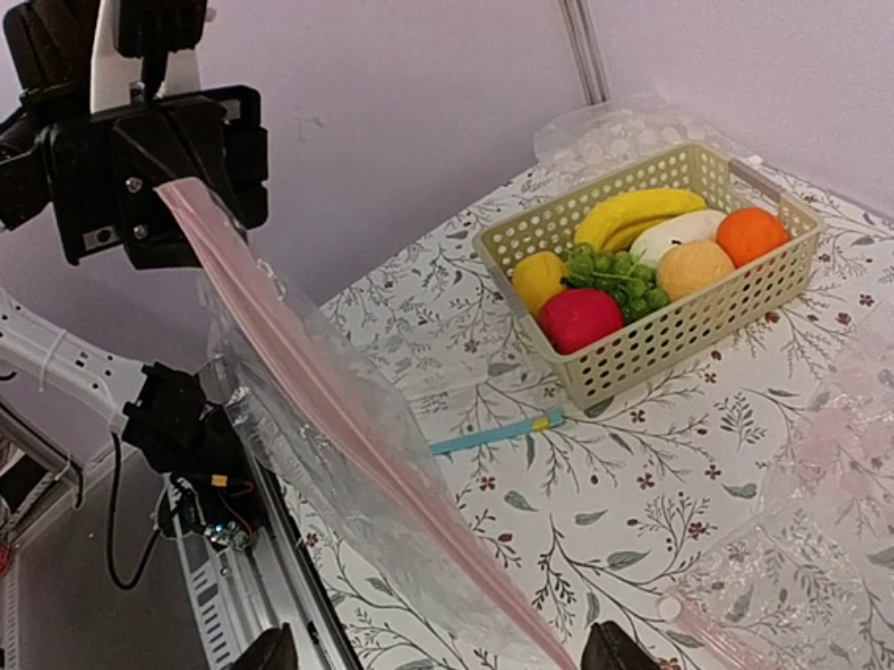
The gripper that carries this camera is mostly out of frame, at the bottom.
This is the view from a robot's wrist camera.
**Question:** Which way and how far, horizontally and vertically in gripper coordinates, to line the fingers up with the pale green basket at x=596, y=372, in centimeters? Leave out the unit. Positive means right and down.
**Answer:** +13, +9

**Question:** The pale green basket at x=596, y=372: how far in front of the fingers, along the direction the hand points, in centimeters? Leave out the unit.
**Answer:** 32

